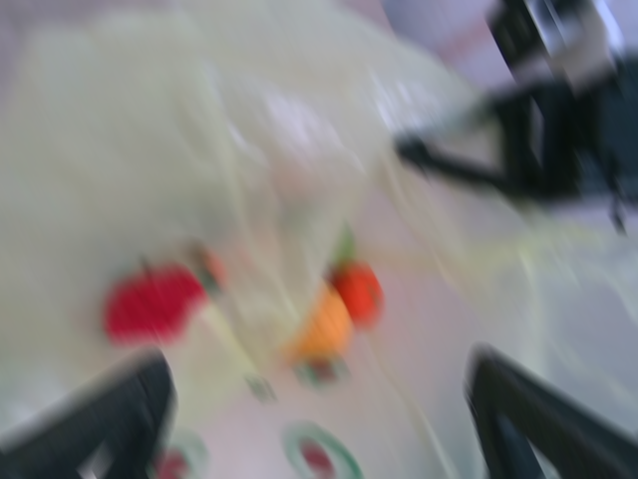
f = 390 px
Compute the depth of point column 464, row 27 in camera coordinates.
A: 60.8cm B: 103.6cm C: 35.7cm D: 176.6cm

A: 60.8cm

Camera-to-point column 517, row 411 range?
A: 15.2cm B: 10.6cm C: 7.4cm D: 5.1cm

C: 7.4cm

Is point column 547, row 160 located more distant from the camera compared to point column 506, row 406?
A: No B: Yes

B: Yes

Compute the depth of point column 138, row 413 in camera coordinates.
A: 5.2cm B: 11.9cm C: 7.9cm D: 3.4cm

C: 7.9cm

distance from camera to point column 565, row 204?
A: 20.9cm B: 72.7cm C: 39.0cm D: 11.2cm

A: 20.9cm

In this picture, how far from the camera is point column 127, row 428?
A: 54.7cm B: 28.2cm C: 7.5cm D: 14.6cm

C: 7.5cm

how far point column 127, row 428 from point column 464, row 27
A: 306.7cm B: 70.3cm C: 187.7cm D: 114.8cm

B: 70.3cm

